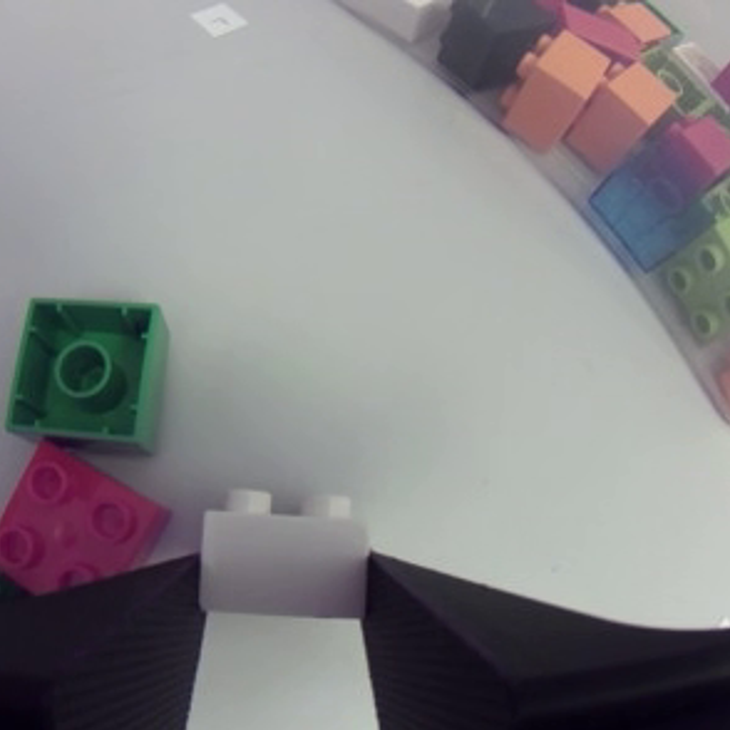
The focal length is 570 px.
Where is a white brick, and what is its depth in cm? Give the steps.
Pixel: (284, 527)
Endpoints: (202, 549), (366, 558)
Size in the image = √((366 - 202)² + (558 - 549)²) = 164 px
True size ≈ 3.0 cm
Depth = focal length × true size / size in the image = 570 × 3.0 / 164 = 10.4 cm
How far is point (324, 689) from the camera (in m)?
0.13
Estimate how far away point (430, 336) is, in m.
0.15
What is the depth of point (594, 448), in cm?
14.5
